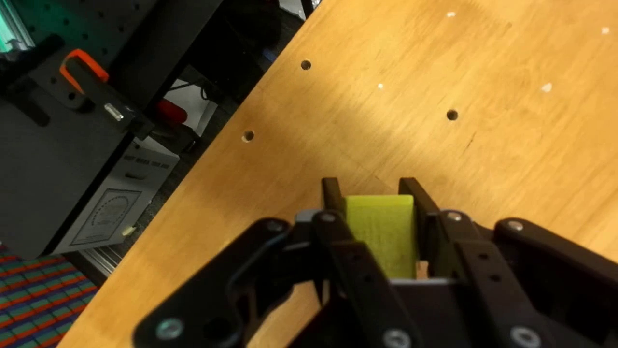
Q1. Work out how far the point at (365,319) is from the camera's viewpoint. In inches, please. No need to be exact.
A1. approximately 3 inches

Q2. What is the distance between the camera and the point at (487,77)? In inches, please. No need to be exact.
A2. approximately 12 inches

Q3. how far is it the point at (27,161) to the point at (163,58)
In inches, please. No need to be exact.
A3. approximately 9 inches

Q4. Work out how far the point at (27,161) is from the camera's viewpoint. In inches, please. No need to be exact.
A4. approximately 19 inches

